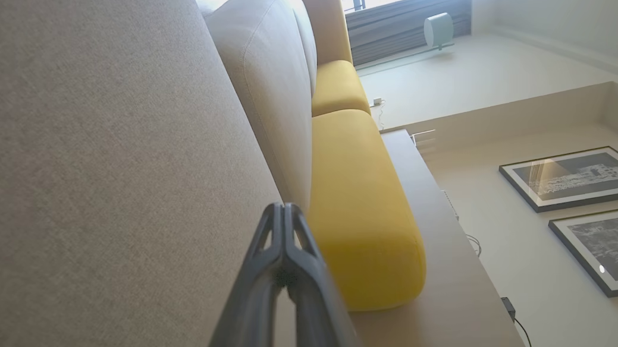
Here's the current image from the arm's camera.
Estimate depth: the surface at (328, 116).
1.61 m
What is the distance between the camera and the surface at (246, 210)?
0.33 m
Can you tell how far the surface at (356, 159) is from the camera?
1.21 m
